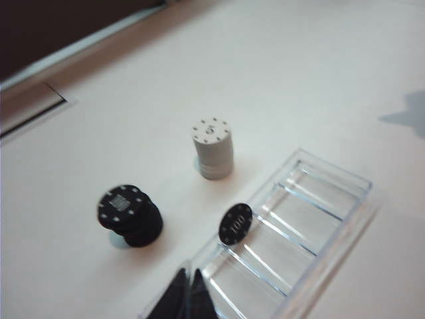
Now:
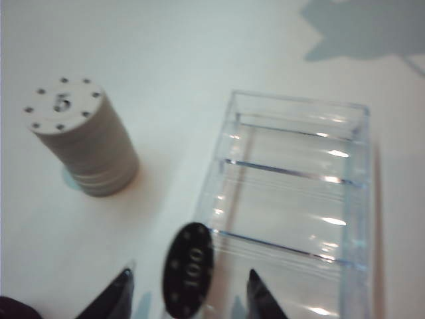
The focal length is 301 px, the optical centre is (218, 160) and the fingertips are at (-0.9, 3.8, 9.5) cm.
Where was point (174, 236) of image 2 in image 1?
[234, 205]
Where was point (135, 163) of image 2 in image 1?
[232, 167]
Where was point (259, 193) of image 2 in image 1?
[290, 208]
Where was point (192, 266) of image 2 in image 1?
[237, 223]
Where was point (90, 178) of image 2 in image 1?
[207, 168]
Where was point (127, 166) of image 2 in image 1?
[227, 168]
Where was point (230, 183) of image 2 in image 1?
[276, 197]
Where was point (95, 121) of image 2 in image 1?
[221, 143]
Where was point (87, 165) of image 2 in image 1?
[208, 161]
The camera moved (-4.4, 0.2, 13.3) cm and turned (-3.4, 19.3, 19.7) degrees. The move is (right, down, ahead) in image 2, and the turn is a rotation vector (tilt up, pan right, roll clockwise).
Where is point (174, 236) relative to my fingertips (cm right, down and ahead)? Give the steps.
Match in image 1: (234, 205)
Lens distortion: small
With the camera's turn undone = (234, 205) rotated by (3.4, -19.3, -19.7) degrees = (144, 198)
Disparity in y = 198 - 236 = -38 px
Pixels from centre = 198 - 160 = 38 px
Depth = (focal length * move down - pixels from centre * move ahead) / disparity = (301 * 0.2 - 38 * 13.3) / (-38) = (60.2 - 505.4) / (-38) = -445.2 / (-38) = 11.7 cm
Right of the camera = (x - centre x) * depth / focal length = (174 - 218) * 11.7 / 301 = -1.7 cm
Down from the camera = (y - centre y) * depth / focal length = (236 - 160) * 11.7 / 301 = 3.0 cm
From the fingertips = (right, down, depth) - fingertips = (-1.7, 3.0, 11.7) - (-0.9, 3.8, 9.5) = (-0.8, -0.8, 2.2) cm
Between the fingers? no
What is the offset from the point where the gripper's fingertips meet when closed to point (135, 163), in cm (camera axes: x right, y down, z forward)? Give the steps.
Match in image 1: (232, 167)
Lens distortion: small
With the camera's turn undone = (232, 167) rotated by (3.4, -19.3, -19.7) degrees = (129, 162)
Disparity in x = 129 - 135 = -6 px, too small to triangulate
Depth ≈ 17.8 cm
Right of the camera = (x - centre x) * depth / focal length = (135 - 218) * 17.8 / 301 = -4.9 cm
Down from the camera = (y - centre y) * depth / focal length = (163 - 160) * 17.8 / 301 = 0.2 cm
From the fingertips = (right, down, depth) - fingertips = (-4.9, 0.2, 17.8) - (-0.9, 3.8, 9.5) = (-4.0, -3.6, 8.3) cm
Between the fingers? no
